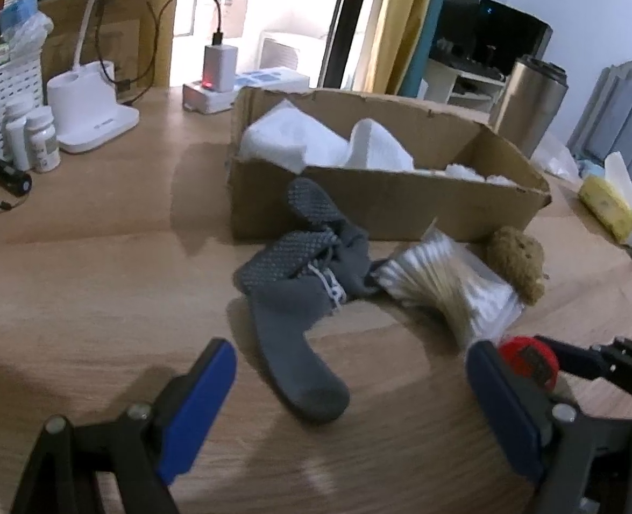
At what distance from the camera does the spot at pixel x=541, y=325 appear in cm?
=> 20.8 cm.
distance from camera to the spot at pixel x=202, y=246 in cm?
=> 21.6 cm.
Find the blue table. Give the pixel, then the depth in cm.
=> Blue table not found.
Can you see a yellow tissue pack?
=> Yes.
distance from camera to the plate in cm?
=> Plate not visible.
Between the spot at pixel x=393, y=472 and the grey sock at x=292, y=335, how much farther out is the latter in cm?
=> 3.9 cm.
